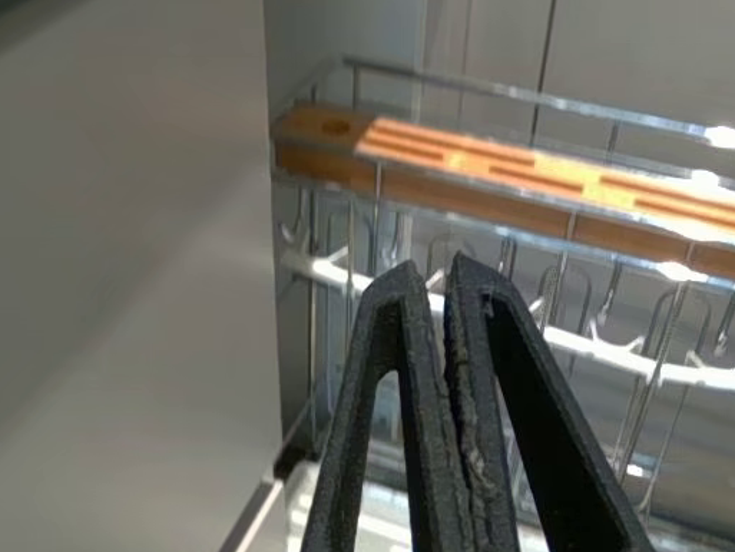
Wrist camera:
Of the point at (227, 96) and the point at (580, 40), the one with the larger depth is the point at (580, 40).
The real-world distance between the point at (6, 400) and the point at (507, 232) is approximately 384 mm.
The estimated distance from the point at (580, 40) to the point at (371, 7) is 165 mm.
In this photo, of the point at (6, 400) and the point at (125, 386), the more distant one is the point at (125, 386).
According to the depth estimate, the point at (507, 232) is 616 mm from the camera.
